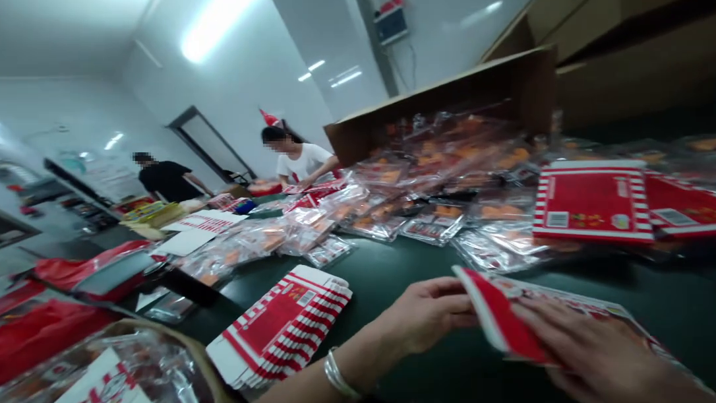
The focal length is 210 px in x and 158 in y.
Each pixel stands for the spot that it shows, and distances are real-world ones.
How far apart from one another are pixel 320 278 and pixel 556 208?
1.689 feet

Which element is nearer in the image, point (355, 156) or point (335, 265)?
point (335, 265)

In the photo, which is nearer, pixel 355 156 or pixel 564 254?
pixel 564 254

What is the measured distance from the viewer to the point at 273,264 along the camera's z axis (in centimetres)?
72.1

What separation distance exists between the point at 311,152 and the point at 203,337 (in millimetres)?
1474

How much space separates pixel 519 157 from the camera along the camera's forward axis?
64.3cm

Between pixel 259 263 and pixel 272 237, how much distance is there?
0.143 metres

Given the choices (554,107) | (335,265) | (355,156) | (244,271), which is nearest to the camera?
(335,265)

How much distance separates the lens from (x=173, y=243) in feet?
3.695

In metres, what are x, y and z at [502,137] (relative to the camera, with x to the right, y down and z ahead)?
(0.487, -0.285, 0.773)

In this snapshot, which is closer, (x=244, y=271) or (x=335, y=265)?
(x=335, y=265)

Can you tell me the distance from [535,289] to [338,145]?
77.9 cm

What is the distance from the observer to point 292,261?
687mm

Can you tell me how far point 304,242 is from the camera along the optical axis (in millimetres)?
692

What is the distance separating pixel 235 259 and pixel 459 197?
2.902ft

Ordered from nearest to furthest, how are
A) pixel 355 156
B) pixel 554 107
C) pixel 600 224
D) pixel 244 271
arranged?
pixel 600 224
pixel 554 107
pixel 244 271
pixel 355 156

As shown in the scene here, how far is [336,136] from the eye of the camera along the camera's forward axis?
0.826 metres

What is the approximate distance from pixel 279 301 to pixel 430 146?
835 mm

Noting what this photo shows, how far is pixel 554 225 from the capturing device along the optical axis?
1.359ft

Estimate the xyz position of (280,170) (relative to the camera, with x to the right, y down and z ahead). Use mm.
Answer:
(-686, -358, 1812)

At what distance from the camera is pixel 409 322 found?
0.204 m

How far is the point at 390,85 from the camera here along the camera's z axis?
1685mm

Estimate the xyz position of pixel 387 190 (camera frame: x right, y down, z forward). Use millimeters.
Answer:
(99, -50, 747)
